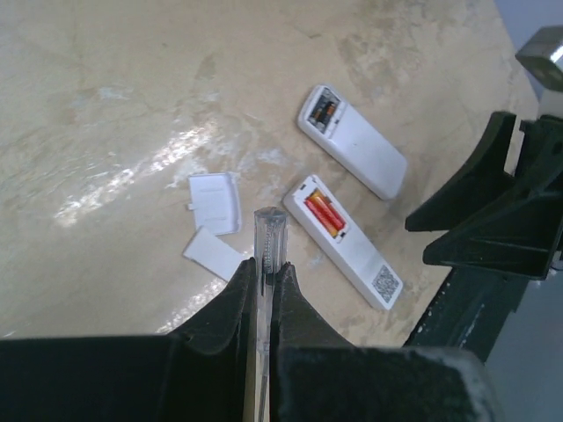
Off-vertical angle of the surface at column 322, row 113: 90 degrees
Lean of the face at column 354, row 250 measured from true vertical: 88 degrees
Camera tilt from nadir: 31 degrees
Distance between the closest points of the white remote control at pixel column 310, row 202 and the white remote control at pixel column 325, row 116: 4 cm
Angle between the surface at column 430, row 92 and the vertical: 90 degrees
